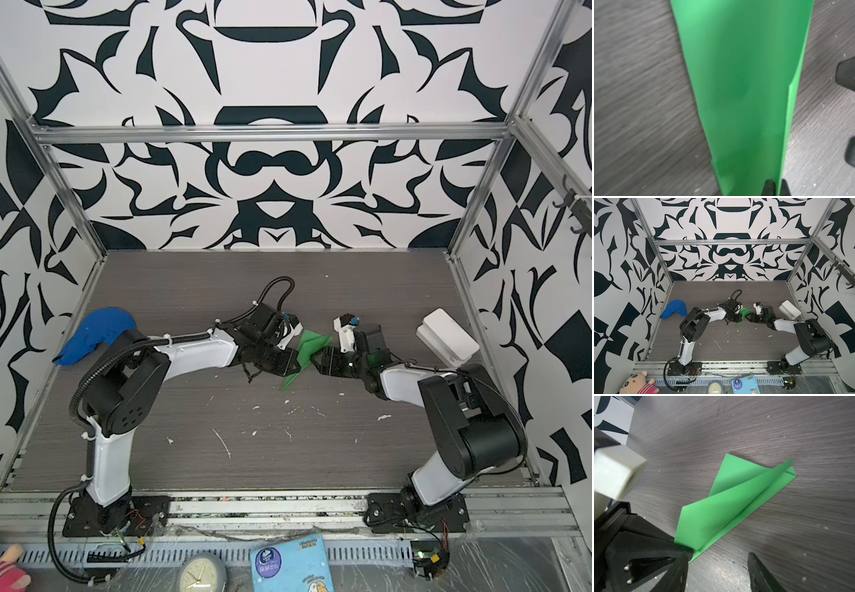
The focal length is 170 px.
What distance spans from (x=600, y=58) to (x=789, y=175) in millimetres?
119

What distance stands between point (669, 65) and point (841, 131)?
0.441ft

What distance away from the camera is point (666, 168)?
0.313 ft

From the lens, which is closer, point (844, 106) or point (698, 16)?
point (698, 16)

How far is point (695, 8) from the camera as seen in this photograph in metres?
0.089

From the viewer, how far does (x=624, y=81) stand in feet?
0.294

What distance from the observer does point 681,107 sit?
95 millimetres

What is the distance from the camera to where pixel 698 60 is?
9.3cm

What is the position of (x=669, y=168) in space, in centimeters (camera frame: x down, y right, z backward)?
(3.3, -2.5, -9.6)

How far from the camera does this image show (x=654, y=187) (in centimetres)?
9.5

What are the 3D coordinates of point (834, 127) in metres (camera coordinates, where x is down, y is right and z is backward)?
(0.024, 0.091, -0.121)

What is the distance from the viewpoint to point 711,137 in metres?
0.098

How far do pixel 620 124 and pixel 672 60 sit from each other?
3.4 centimetres

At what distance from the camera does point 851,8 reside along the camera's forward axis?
12.0 centimetres

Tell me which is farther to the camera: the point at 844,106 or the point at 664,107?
the point at 844,106

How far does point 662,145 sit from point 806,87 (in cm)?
9.4

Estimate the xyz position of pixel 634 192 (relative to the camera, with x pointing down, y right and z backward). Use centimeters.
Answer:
(4.0, -3.9, -9.3)

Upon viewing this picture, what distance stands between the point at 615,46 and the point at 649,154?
0.047m

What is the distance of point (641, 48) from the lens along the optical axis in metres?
0.090

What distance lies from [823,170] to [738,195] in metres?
0.073

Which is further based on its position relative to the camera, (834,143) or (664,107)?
(834,143)
